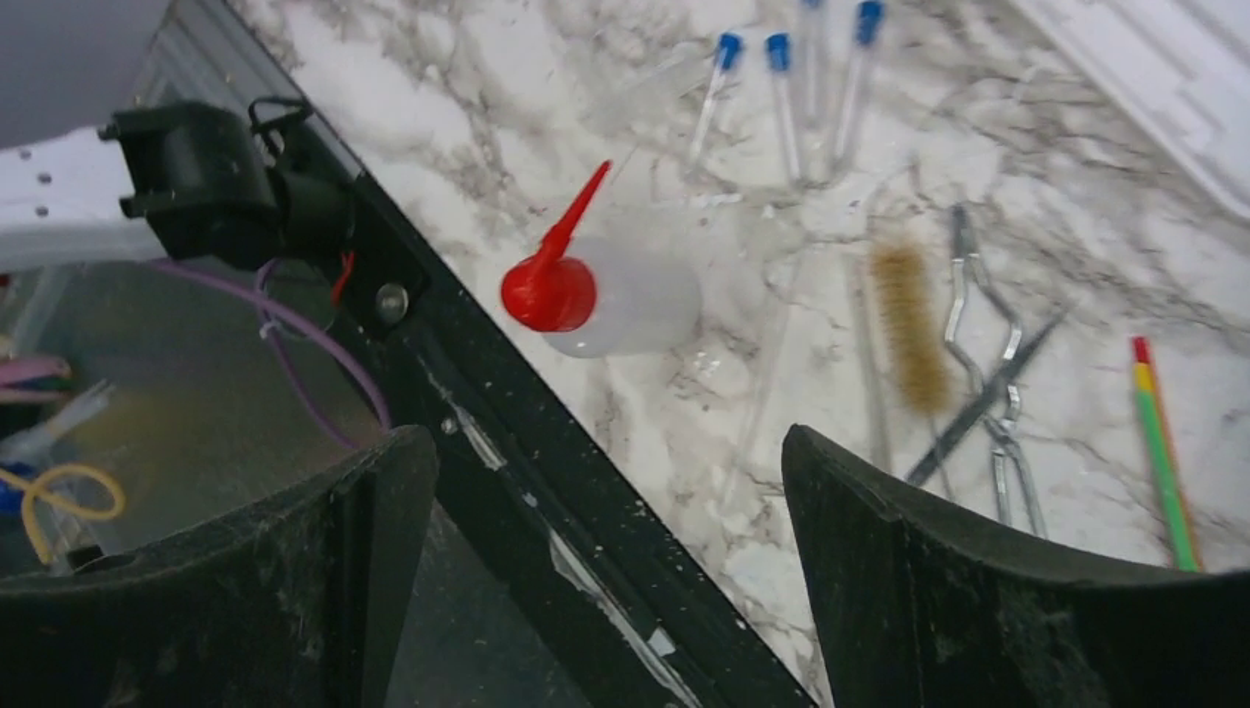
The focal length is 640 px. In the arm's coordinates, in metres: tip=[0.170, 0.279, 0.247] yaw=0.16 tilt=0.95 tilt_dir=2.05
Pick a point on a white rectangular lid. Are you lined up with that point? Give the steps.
White rectangular lid: pixel (1160, 50)
Spot straight below the gripper: (787, 394)
Error right in the picture ≈ 0.167 m
Error up in the picture ≈ 0.152 m
Picture right, in the arm's axes = (cos(yaw), sin(yaw)) = (cos(0.16), sin(0.16)) = (0.987, 0.159)
Picture up, in the arm's axes = (-sin(yaw), cos(yaw)) = (-0.159, 0.987)
Move = error right × picture right + error up × picture up = 0.167 × (0.987, 0.159) + 0.152 × (-0.159, 0.987) = (0.141, 0.177) m
Goal = tip + move = (0.170, 0.279) + (0.141, 0.177) = (0.311, 0.456) m
Length of the move = √(0.141² + 0.177²) = 0.226 m
Lined up (within 0.02 m)? 0.226 ≥ 0.02, so no
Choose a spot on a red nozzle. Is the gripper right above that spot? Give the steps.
Red nozzle: pixel (549, 280)
Spot straight below the gripper: (787, 394)
Error right in the picture ≈ -0.070 m
Error up in the picture ≈ 0.052 m
Picture right, in the arm's axes = (cos(yaw), sin(yaw)) = (cos(0.16), sin(0.16)) = (0.987, 0.159)
Picture up, in the arm's axes = (-sin(yaw), cos(yaw)) = (-0.159, 0.987)
Move = error right × picture right + error up × picture up = -0.070 × (0.987, 0.159) + 0.052 × (-0.159, 0.987) = (-0.077, 0.040) m
Goal = tip + move = (0.170, 0.279) + (-0.077, 0.040) = (0.093, 0.319) m
Length of the move = √((-0.077)² + 0.040²) = 0.087 m
Lined up (within 0.02 m)? 0.087 ≥ 0.02, so no
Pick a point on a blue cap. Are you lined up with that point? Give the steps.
Blue cap: pixel (779, 40)
Spot straight below the gripper: (787, 394)
Error right in the picture ≈ 0.002 m
Error up in the picture ≈ 0.194 m
Picture right, in the arm's axes = (cos(yaw), sin(yaw)) = (cos(0.16), sin(0.16)) = (0.987, 0.159)
Picture up, in the arm's axes = (-sin(yaw), cos(yaw)) = (-0.159, 0.987)
Move = error right × picture right + error up × picture up = 0.002 × (0.987, 0.159) + 0.194 × (-0.159, 0.987) = (-0.029, 0.192) m
Goal = tip + move = (0.170, 0.279) + (-0.029, 0.192) = (0.141, 0.471) m
Length of the move = √((-0.029)² + 0.192²) = 0.194 m
Lined up (within 0.02 m)? 0.194 ≥ 0.02, so no
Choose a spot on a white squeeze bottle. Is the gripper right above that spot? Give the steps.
White squeeze bottle: pixel (600, 294)
Spot straight below the gripper: (787, 394)
Error right in the picture ≈ -0.060 m
Error up in the picture ≈ 0.049 m
Picture right, in the arm's axes = (cos(yaw), sin(yaw)) = (cos(0.16), sin(0.16)) = (0.987, 0.159)
Picture up, in the arm's axes = (-sin(yaw), cos(yaw)) = (-0.159, 0.987)
Move = error right × picture right + error up × picture up = -0.060 × (0.987, 0.159) + 0.049 × (-0.159, 0.987) = (-0.067, 0.039) m
Goal = tip + move = (0.170, 0.279) + (-0.067, 0.039) = (0.103, 0.318) m
Length of the move = √((-0.067)² + 0.039²) = 0.078 m
Lined up (within 0.02 m)? 0.078 ≥ 0.02, so no
